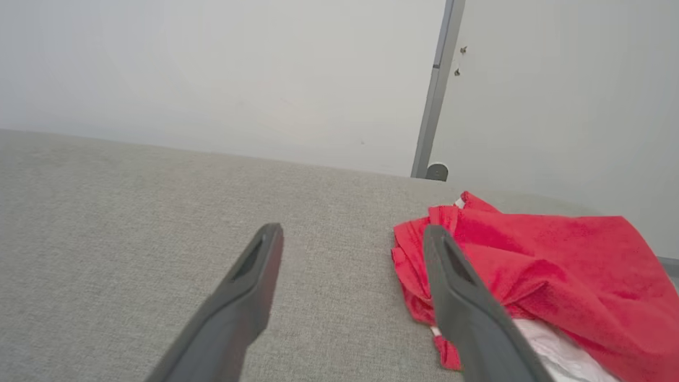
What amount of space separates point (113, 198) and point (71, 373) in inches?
7.14

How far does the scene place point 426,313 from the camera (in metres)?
0.257

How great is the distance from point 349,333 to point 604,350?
16.8cm

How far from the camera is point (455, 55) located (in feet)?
2.013

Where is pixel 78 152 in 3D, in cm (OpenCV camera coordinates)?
(-32.1, -4.7, 43.7)

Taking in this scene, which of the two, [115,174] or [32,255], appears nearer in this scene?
[32,255]

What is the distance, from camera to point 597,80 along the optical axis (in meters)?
0.614

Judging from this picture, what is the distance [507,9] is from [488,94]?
0.148 metres

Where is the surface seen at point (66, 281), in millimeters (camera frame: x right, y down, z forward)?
(-206, 69, 272)

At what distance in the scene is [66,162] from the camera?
0.412 m

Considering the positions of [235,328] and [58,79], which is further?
[58,79]

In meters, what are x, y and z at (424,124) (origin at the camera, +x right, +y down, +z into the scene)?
(0.158, -0.123, 0.653)

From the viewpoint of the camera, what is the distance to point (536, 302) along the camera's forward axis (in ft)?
0.798

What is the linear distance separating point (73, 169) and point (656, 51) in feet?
2.936

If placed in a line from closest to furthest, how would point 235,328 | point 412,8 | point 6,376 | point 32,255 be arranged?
1. point 235,328
2. point 6,376
3. point 32,255
4. point 412,8

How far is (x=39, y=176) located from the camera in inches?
15.14

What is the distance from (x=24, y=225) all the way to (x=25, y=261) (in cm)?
5.1

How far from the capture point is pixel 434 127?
0.679 meters

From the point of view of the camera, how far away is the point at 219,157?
0.455 metres

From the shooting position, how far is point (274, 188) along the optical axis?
39.8cm

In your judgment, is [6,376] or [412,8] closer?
[6,376]

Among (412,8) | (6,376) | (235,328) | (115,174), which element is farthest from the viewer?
(412,8)

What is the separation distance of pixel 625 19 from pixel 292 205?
0.632 metres
